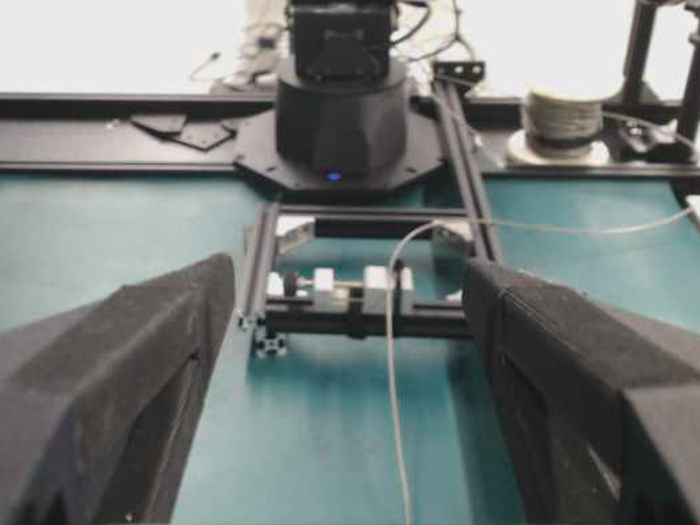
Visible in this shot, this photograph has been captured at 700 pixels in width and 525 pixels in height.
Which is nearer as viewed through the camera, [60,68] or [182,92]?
[182,92]

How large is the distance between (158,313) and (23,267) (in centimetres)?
59.1

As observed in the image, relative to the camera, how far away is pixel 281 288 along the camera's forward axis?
1.918 feet

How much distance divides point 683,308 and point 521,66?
0.472 metres

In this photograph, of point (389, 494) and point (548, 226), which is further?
point (548, 226)

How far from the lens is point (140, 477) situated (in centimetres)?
12.7

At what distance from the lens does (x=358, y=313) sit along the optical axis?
567 millimetres

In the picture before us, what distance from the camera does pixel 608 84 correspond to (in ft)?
2.718

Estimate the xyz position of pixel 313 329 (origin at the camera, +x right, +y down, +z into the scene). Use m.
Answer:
(-0.024, 0.045, 0.574)

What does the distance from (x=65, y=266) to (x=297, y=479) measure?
286 mm

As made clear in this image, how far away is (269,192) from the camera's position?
0.778m

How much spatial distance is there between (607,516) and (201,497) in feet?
1.275

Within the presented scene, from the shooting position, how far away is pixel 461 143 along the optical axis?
2.625 ft

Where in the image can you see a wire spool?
(564, 118)

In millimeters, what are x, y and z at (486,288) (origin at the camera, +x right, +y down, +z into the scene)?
(23, 4, 146)

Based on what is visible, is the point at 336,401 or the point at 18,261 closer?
the point at 336,401

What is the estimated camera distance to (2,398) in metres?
0.089

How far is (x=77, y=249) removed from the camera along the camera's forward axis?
690mm

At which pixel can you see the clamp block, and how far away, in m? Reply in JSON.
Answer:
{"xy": [382, 290], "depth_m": 0.558}
